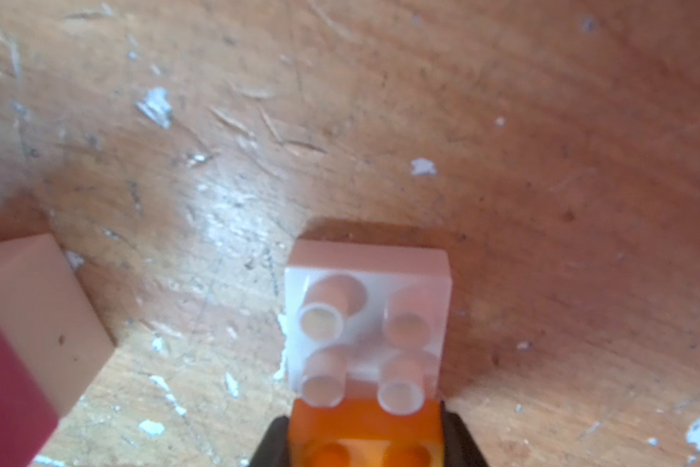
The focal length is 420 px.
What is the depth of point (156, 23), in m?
0.073
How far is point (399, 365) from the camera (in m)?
0.085
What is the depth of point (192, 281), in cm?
9.5
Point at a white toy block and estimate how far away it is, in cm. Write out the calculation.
Location: (368, 296)
Endpoints: (360, 385), (370, 245)
Size in pixels = sqrt((370 - 360)**2 + (385 - 245)**2) = 140 px
Actual size ~ 2.7 cm
Distance from the camera = focal length * actual size / size in pixels = 420 * 2.7 / 140 = 8.1 cm
